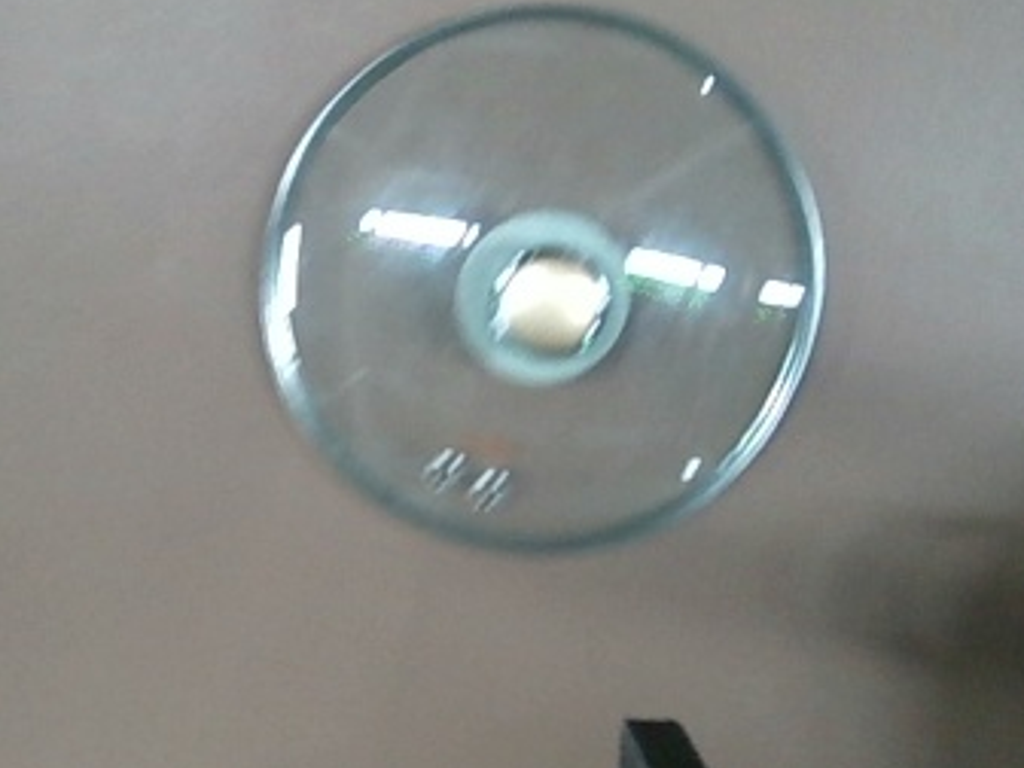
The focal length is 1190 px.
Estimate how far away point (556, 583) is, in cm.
54.0
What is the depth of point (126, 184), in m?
0.531
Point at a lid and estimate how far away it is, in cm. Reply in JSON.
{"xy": [544, 263], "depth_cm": 47.3}
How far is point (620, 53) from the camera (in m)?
0.507
